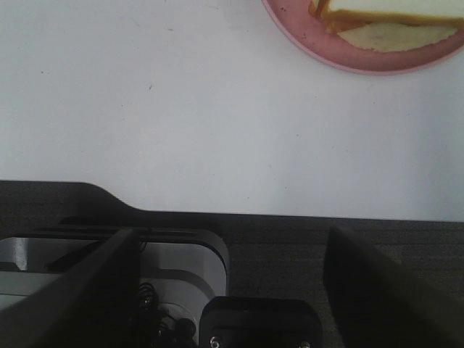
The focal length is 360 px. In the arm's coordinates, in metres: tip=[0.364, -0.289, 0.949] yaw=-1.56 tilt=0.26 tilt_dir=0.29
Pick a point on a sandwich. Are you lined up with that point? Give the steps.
Sandwich: pixel (391, 11)
Where the gripper would land: (242, 170)
Error right in the picture ≈ 0.105 m
Error up in the picture ≈ 0.123 m
Picture right, in the arm's axes = (cos(yaw), sin(yaw)) = (cos(-1.56), sin(-1.56)) = (0.011, -1.000)
Picture up, in the arm's axes = (-sin(yaw), cos(yaw)) = (1.000, 0.011)
Move = error right × picture right + error up × picture up = 0.105 × (0.011, -1.000) + 0.123 × (1.000, 0.011) = (0.124, -0.104) m
Goal = tip + move = (0.364, -0.289) + (0.124, -0.104) = (0.488, -0.393) m
Distance to move = √(0.124² + (-0.104)²) = 0.162 m
Lined up (within 0.02 m)? 0.162 ≥ 0.02, so no
